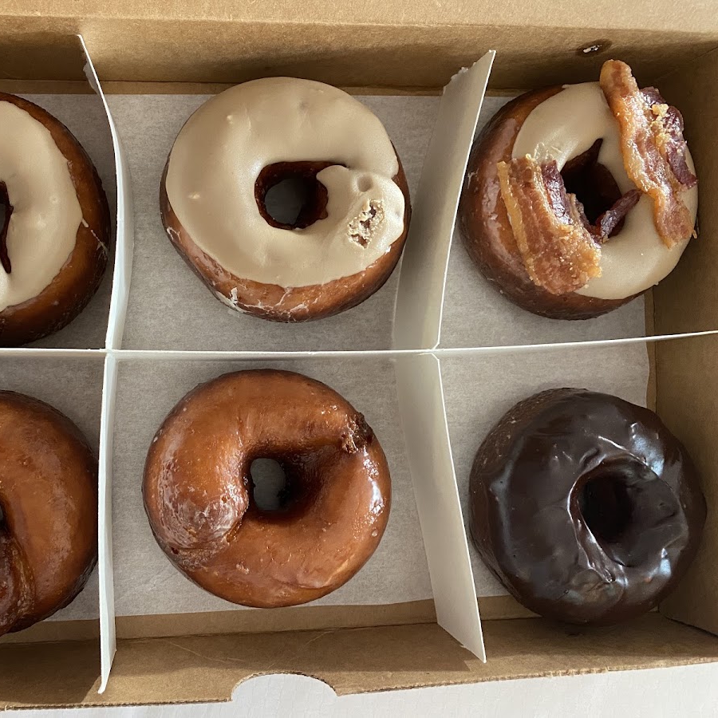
<question>Given 650 mm, is the white cardboard divider at 110,388 nearer the camera than that?</question>
<answer>yes</answer>
<question>Guess how far the point at 75,393 is from the lens.</question>
<answer>roughly 375 mm</answer>
<question>The point at 188,514 and the white cardboard divider at 110,388: distance?</question>
<answer>roughly 50 mm</answer>
<question>Depth to the point at 320,1, please.</question>
<answer>roughly 330 mm</answer>
<question>What's the spatial distance between the point at 320,1 and the point at 293,408?</question>
<answer>roughly 133 mm</answer>
<question>Could you check if the point at 188,514 is closer to the camera than 500 mm?</question>
<answer>yes</answer>
<question>Let me know the depth of the point at 293,408.</question>
<answer>roughly 342 mm</answer>
